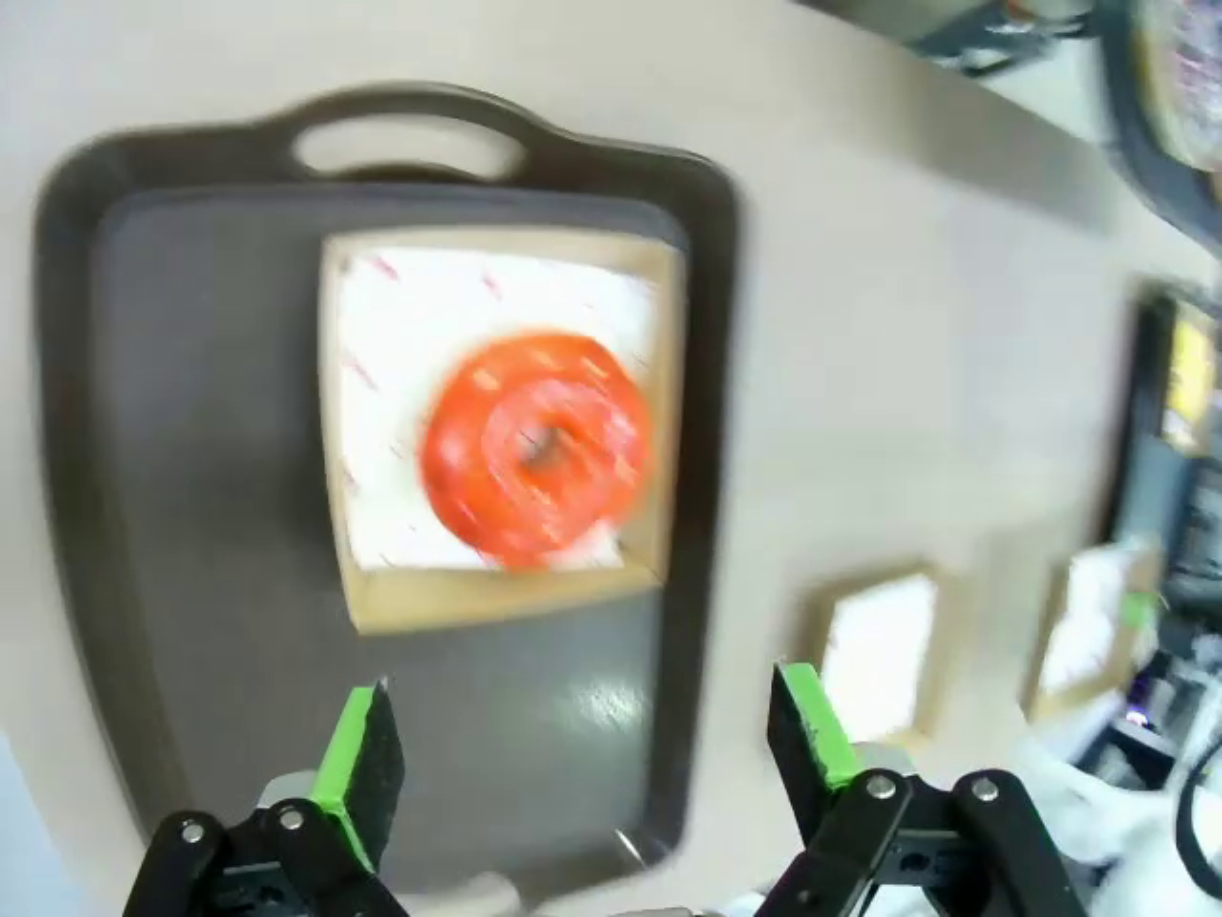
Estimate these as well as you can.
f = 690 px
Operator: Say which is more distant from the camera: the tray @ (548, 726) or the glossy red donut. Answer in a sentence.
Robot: It would be the tray.
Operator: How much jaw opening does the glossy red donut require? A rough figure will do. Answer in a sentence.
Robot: I'd put it at 9 centimeters.
